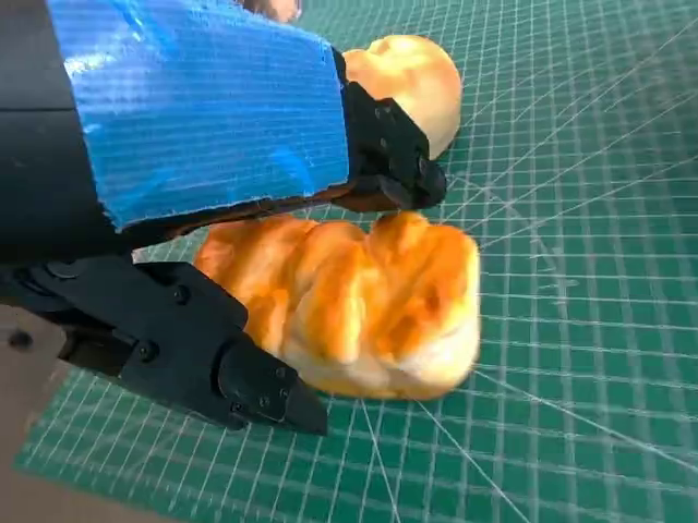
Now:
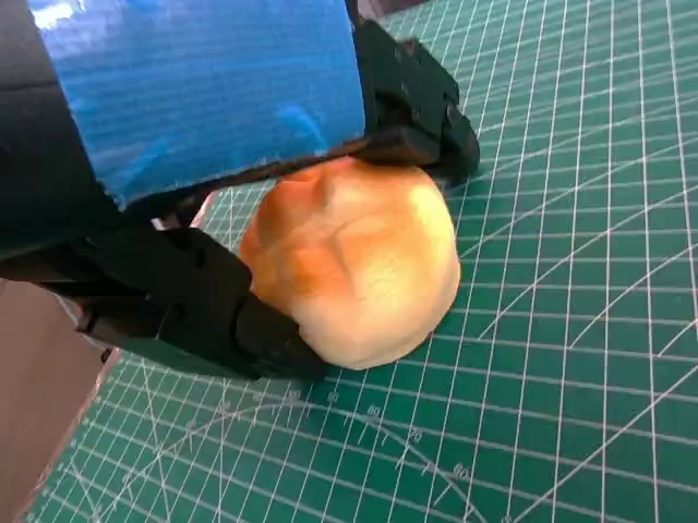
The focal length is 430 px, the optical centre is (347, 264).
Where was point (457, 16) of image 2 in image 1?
out of view
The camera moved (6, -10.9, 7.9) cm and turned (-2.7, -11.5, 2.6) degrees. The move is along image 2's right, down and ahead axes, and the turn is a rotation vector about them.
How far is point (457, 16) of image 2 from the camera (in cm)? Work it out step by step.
Match in image 1: out of view, so can't triangulate
Depth ≈ 23.9 cm
